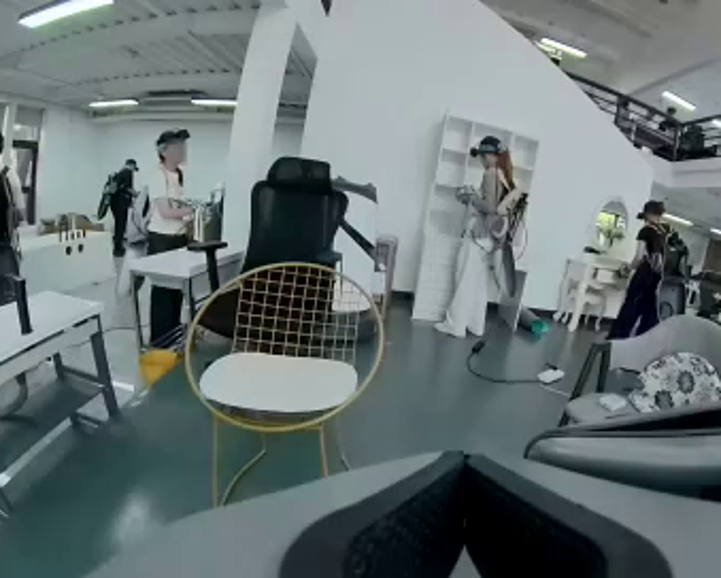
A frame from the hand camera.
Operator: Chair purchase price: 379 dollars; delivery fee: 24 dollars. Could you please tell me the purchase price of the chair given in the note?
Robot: 379 dollars
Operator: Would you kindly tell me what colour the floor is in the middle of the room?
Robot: The floor is a dark grey-green.
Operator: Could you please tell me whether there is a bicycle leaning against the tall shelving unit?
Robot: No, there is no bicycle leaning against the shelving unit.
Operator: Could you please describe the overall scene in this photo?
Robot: This is a bright indoor workspace with white walls, overhead strip lights and an assortment of tables, chairs and shelving. Several people wearing headgear are standing around the room, some of them with backpacks. Dark gripper parts are visible at the bottom edge of the view.
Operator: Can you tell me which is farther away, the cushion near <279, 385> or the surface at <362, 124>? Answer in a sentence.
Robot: The farther one is the surface at <362, 124>.
